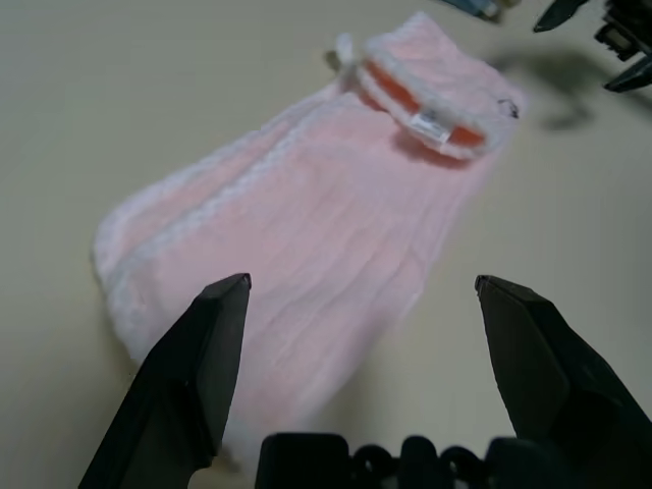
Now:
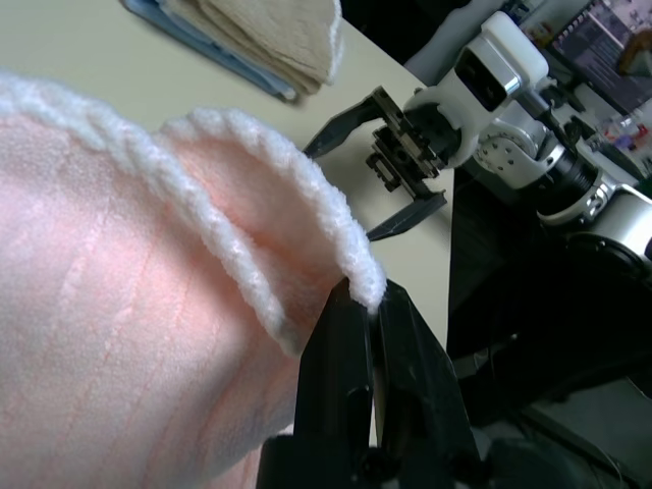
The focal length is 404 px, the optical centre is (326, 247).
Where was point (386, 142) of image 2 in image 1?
[621, 7]
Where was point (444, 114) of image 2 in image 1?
out of view
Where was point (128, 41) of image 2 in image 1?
out of view
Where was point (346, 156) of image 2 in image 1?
[556, 64]
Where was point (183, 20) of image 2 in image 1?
out of view
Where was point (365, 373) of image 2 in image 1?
on the gripper
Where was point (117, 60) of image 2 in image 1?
out of view
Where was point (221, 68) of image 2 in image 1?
out of view
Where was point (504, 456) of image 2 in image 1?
on the gripper
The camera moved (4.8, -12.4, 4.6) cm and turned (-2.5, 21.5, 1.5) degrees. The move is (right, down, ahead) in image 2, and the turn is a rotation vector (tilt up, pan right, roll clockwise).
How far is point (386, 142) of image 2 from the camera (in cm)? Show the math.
In image 1: (621, 7)
Lens distortion: small
With the camera's turn undone = (621, 7) rotated by (2.5, -21.5, -1.5) degrees = (430, 20)
Shift in y = 20 − 142 = -122 px
Pixels from centre = 20 − 247 = -227 px
Depth = (focal length × move down − pixels from centre × move ahead) ÷ shift = (404 × (-12.4) − (-227) × 4.6) ÷ (-122) = (-5009.6 − (-1044.2)) ÷ (-122) = -3965.4 ÷ (-122) = 32.5 cm
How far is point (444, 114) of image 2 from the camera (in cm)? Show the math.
In image 1: out of view, so can't triangulate
Depth ≈ 29.9 cm
